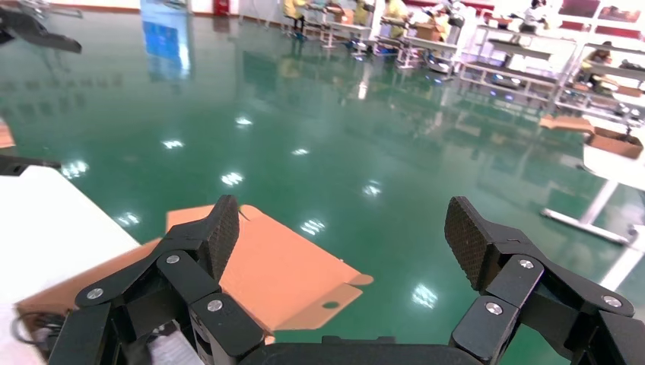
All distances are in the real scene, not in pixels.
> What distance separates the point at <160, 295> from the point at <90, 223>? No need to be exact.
596 millimetres
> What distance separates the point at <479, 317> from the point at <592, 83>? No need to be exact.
4909 millimetres
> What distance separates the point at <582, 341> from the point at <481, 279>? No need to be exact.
36 millimetres
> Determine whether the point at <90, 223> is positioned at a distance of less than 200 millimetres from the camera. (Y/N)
N
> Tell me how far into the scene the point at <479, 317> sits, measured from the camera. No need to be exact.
77 millimetres
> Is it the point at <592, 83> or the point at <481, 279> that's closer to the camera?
the point at <481, 279>
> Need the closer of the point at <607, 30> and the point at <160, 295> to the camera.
the point at <160, 295>
